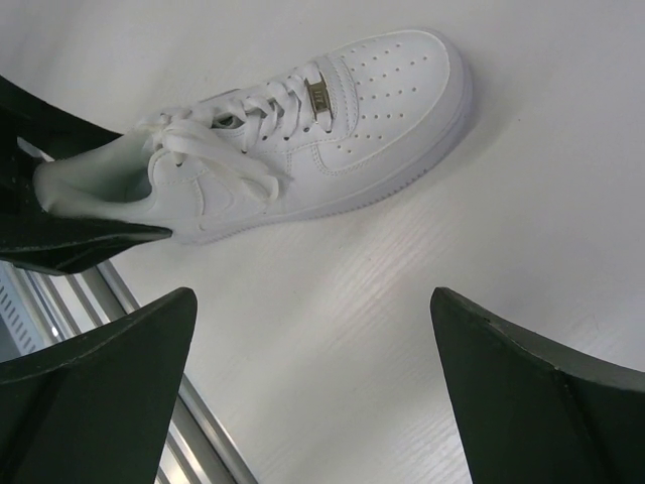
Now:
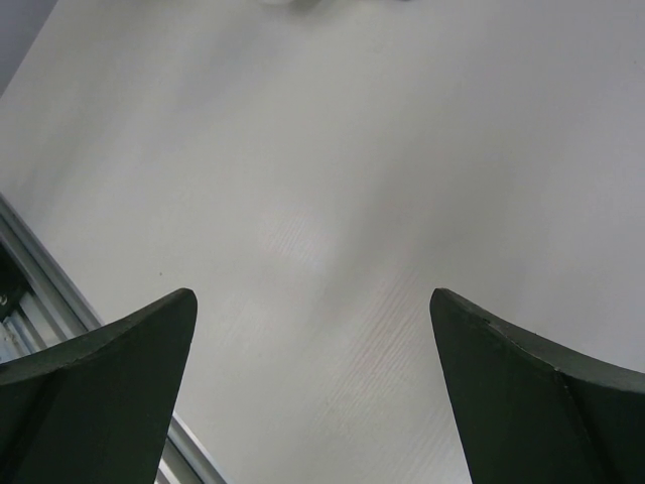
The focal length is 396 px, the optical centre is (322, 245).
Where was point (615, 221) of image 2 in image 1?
out of view
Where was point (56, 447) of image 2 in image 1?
on the gripper
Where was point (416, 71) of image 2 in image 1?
out of view
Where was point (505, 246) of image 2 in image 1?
[624, 253]
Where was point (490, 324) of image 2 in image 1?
on the gripper
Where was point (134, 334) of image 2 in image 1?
on the gripper
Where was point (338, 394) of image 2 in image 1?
[369, 384]
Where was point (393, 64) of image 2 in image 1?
out of view
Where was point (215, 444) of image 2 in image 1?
[220, 403]
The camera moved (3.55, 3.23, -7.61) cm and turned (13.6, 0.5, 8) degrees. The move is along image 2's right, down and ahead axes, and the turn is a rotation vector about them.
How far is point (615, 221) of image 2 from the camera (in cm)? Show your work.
In image 1: out of view, so can't triangulate
Estimated depth ~ 27.0 cm
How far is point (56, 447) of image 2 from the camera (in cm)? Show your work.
In image 1: it moves with the camera, so can't triangulate
Estimated depth ~ 7.1 cm
